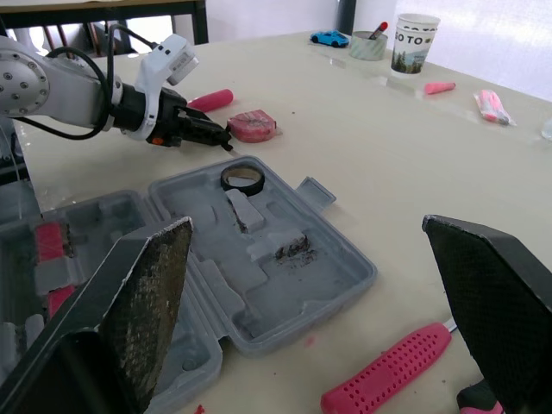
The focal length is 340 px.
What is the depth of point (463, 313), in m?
0.082
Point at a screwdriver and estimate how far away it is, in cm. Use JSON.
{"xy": [401, 364], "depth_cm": 21.1}
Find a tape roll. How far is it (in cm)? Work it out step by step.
Location: (365, 49)
Endpoints: (351, 43), (385, 48)
Apparent span = √((385 − 351)² + (48 − 43)²) = 34 px
Real span ≈ 7.3 cm
Distance = focal length × real span / apparent span = 340 × 7.3 / 34 = 73.0 cm
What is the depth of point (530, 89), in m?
0.685
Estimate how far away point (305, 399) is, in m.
0.202
